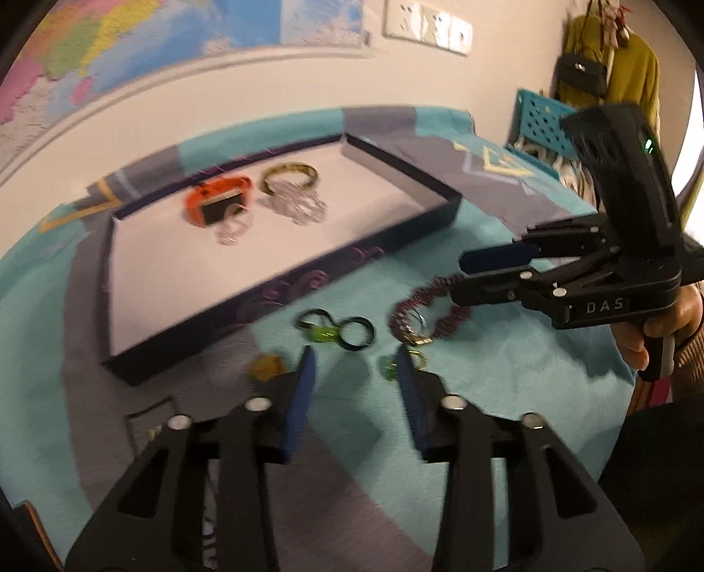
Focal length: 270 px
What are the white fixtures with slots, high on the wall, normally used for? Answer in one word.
Electricity
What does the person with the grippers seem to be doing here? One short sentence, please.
They seem to be sorting small accessories between the table and an open box.
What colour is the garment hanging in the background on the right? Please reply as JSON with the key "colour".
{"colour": "mustard yellow"}
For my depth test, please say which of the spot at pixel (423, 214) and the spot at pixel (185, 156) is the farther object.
The spot at pixel (185, 156)
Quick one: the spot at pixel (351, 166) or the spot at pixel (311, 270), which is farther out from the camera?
The spot at pixel (351, 166)
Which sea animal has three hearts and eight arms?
An octopus
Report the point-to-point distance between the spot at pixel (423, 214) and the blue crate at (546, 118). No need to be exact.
Approx. 0.80 m
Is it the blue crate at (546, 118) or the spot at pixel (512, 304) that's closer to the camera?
The spot at pixel (512, 304)
